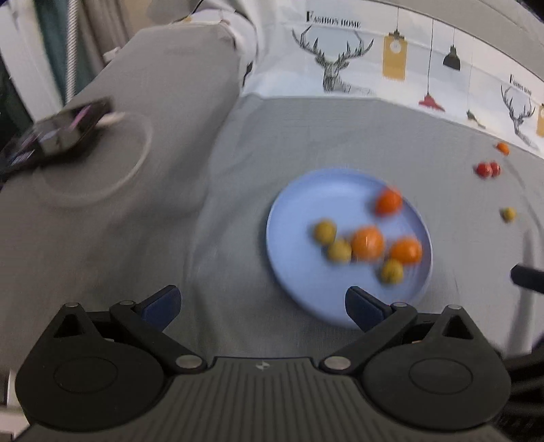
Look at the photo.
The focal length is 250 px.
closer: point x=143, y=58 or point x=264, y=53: point x=143, y=58
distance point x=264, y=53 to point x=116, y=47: 455 mm
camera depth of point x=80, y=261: 128 mm
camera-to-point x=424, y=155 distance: 372 mm
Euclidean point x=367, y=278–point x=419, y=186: 188 mm
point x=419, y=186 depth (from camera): 334 mm
